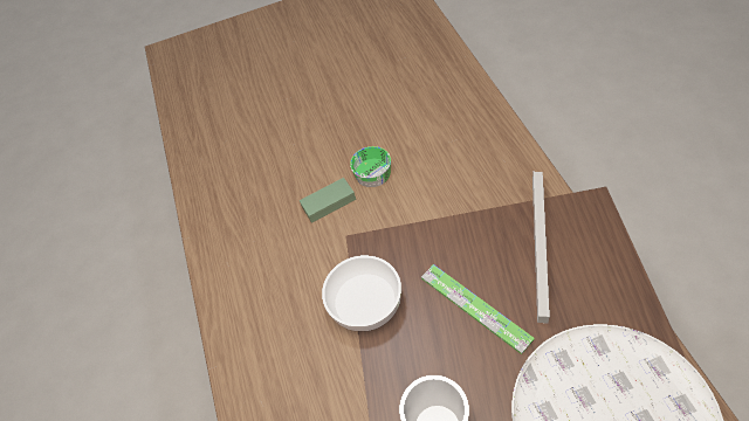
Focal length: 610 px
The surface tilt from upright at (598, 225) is 90°.
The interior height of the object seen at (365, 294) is 1.4 inches.
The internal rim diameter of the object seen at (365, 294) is 4.3 inches.
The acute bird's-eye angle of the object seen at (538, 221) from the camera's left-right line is 83°.
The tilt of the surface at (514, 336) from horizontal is 1°.
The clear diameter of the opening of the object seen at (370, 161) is 2.6 inches.
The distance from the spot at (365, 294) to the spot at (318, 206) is 7.1 inches.
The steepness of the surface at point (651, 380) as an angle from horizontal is 0°.
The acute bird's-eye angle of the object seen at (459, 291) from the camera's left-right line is 44°.
